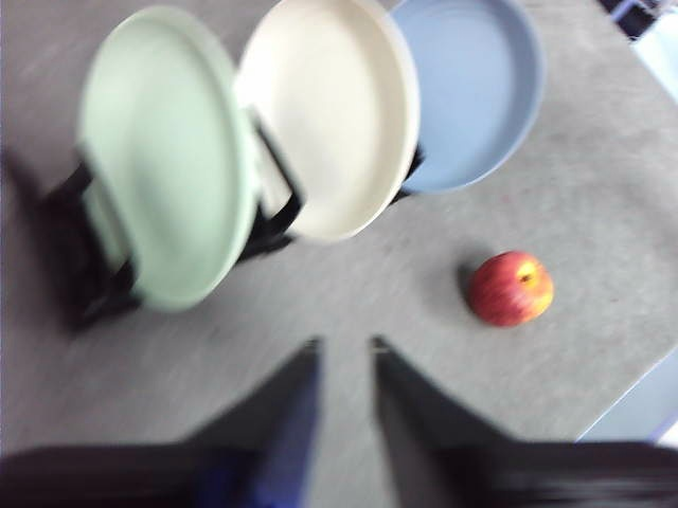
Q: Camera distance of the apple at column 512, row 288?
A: 18.0 in
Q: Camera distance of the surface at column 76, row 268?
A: 14.9 in
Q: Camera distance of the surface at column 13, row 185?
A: 16.0 in
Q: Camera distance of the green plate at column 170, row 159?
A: 13.7 in
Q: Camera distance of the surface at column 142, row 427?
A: 14.3 in
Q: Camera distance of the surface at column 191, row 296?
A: 13.0 in
